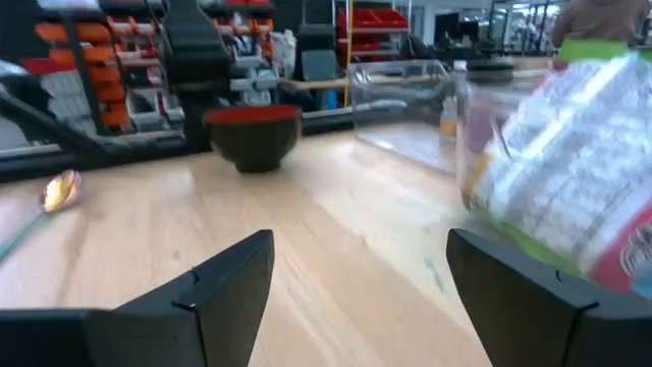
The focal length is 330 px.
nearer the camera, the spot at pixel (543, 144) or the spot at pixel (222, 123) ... The spot at pixel (543, 144)
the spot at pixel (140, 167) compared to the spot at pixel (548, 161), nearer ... The spot at pixel (548, 161)
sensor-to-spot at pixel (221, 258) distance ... 8 cm
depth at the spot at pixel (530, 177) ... 20 cm
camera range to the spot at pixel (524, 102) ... 24 cm
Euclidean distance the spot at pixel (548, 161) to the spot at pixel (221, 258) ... 20 cm
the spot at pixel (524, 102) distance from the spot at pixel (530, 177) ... 8 cm
